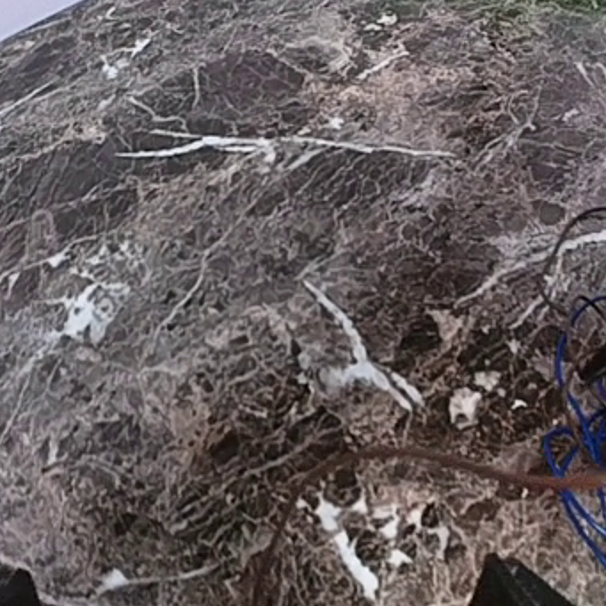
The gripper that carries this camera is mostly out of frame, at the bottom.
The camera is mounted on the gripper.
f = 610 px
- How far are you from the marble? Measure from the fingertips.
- Looks like 19.6 cm.
